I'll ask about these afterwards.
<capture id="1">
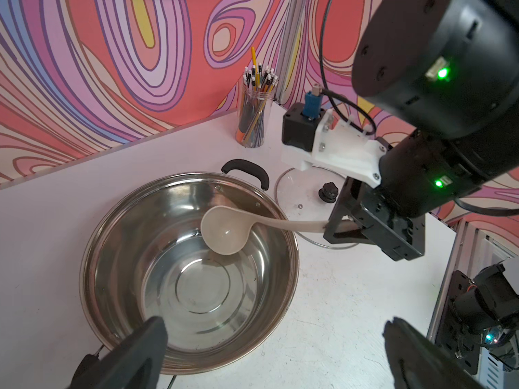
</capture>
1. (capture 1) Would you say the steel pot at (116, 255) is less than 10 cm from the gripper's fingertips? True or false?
False.
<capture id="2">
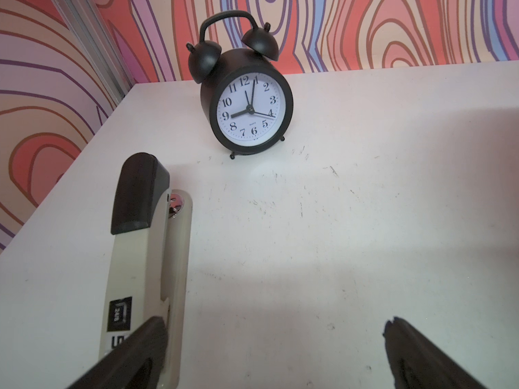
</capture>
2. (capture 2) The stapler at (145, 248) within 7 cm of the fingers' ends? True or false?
False.
